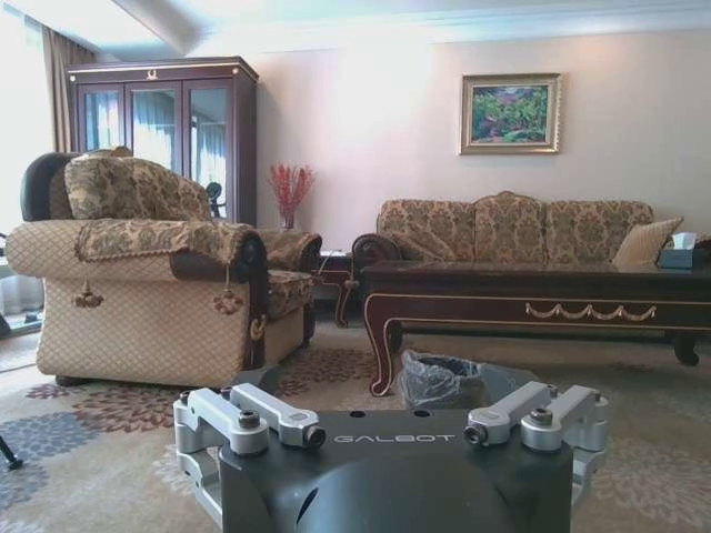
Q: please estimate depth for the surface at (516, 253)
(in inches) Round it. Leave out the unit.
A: 129
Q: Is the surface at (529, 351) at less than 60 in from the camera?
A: no
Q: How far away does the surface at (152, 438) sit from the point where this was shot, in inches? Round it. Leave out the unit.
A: 52
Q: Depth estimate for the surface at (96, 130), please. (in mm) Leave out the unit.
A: 3708
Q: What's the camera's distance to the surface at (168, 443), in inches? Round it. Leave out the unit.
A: 47
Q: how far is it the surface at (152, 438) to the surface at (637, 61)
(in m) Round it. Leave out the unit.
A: 4.09
